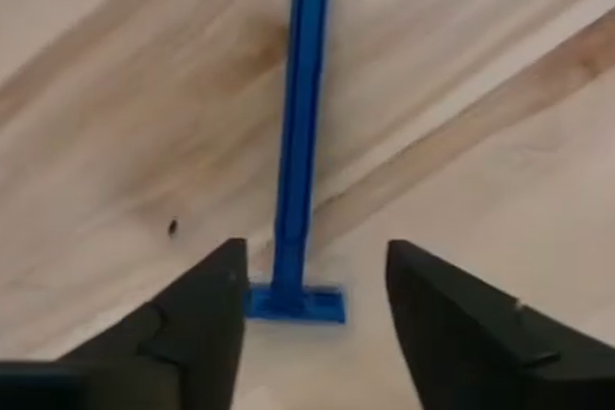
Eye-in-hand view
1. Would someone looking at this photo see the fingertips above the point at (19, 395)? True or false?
True.
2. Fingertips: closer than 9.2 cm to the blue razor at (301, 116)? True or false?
True.
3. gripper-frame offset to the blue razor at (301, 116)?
Left: 0.1 cm, then up: 2.5 cm, then forward: 4.1 cm.
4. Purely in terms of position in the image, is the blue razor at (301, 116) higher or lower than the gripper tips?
Higher.
